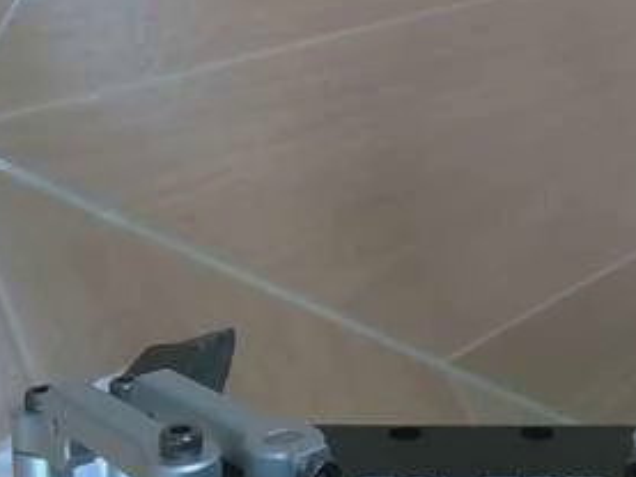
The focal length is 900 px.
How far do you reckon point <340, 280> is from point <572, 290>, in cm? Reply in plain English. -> distance from point <340, 280> to point <572, 290> is roughly 11.8 cm
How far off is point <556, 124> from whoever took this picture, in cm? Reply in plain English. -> In camera coordinates, point <556, 124> has a depth of 44.0 cm.
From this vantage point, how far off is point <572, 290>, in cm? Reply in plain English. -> Point <572, 290> appears at a camera distance of 42.1 cm.
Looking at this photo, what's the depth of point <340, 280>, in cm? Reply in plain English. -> Measured from the camera, point <340, 280> is 37.9 cm away.
